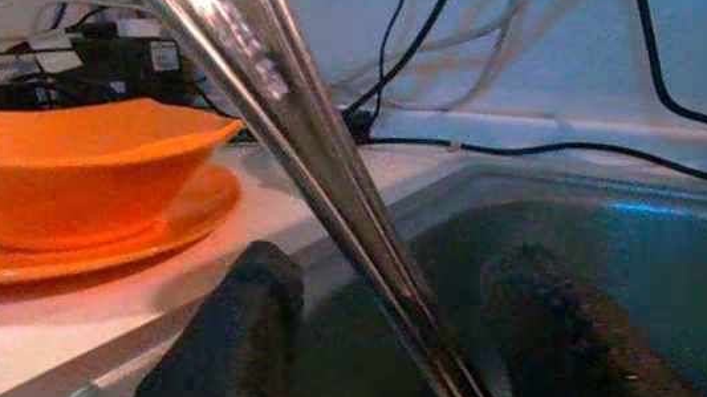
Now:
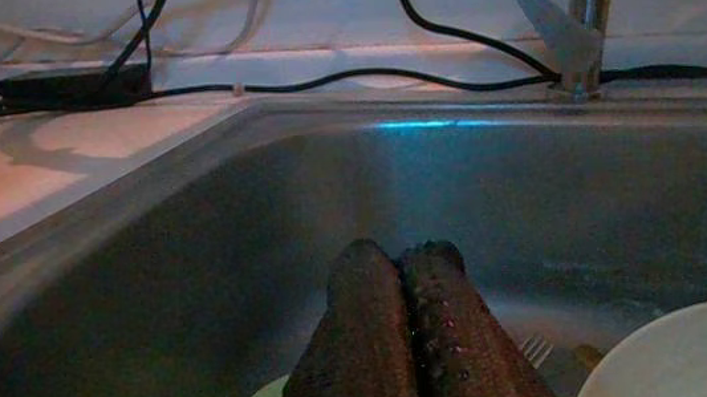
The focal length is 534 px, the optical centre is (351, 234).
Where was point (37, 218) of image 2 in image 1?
[298, 241]
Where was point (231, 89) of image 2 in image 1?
[447, 145]
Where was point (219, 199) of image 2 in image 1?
[444, 251]
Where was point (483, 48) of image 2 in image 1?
out of view
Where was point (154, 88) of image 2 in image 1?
[371, 134]
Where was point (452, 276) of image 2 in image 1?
on the gripper
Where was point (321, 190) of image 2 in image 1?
hidden
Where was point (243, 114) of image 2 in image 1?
[464, 172]
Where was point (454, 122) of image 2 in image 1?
[693, 213]
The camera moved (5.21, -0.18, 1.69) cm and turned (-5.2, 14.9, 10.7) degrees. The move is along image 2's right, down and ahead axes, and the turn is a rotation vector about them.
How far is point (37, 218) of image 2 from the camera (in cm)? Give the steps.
Match in image 1: (298, 241)
Lens distortion: small
Without the rotation = (298, 241) rotated by (5.2, -14.9, -10.7) degrees = (149, 215)
Parallax in x = 149 − 37 = 112 px
Pixels from centre = 149 − 351 = -202 px
Depth = (focal length × move right − pixels from centre × move ahead) ÷ parallax = (534 × 5.21 − (-202) × 1.69) ÷ 112 = (2782.14 − (-341.38)) ÷ 112 = 3123.52 ÷ 112 = 27.9 cm
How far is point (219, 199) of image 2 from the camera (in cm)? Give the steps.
Match in image 1: (444, 251)
Lens distortion: small
Without the rotation = (444, 251) rotated by (5.2, -14.9, -10.7) degrees = (302, 198)
Parallax in x = 302 − 219 = 83 px
Pixels from centre = 302 − 351 = -49 px
Depth = (focal length × move right − pixels from centre × move ahead) ÷ parallax = (534 × 5.21 − (-49) × 1.69) ÷ 83 = (2782.14 − (-82.81)) ÷ 83 = 2864.95 ÷ 83 = 34.5 cm
